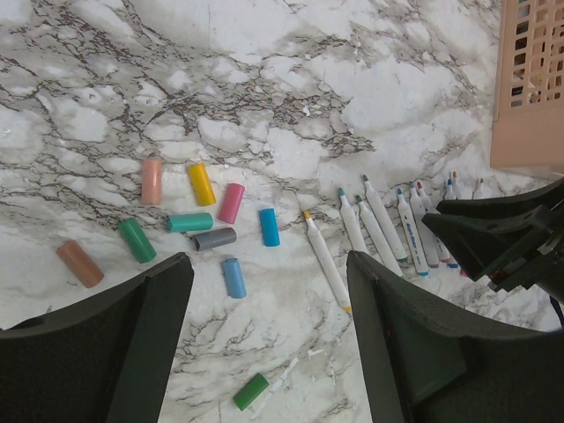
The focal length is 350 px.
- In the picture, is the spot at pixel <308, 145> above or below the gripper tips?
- Above.
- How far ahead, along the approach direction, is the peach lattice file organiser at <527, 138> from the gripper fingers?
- 27.5 centimeters.
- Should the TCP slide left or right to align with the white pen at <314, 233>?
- Right.
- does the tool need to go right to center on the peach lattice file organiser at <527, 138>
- Yes.
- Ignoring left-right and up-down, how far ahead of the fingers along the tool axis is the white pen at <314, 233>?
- 10.4 centimeters.
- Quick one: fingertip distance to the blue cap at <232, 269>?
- 12.3 centimeters.
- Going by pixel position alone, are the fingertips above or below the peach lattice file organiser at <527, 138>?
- Below.
